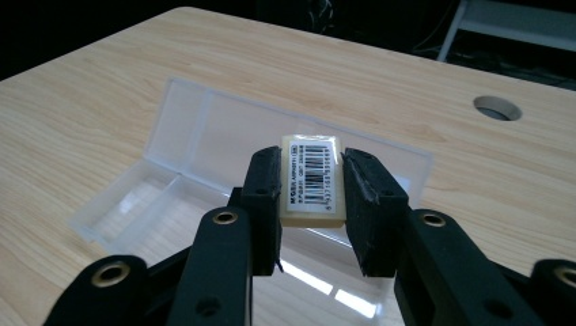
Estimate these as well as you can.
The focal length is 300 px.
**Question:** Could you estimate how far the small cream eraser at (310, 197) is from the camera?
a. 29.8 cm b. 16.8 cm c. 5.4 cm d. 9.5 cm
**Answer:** d

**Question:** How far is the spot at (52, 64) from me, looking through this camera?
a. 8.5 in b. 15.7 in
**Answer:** b

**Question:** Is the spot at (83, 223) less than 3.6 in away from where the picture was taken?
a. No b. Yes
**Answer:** a

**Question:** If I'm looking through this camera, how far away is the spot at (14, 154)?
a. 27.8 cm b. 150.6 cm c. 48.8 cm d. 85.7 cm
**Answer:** a

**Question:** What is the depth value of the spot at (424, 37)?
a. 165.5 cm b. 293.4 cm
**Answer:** a

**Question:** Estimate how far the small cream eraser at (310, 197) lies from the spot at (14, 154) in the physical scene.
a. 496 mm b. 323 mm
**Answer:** b

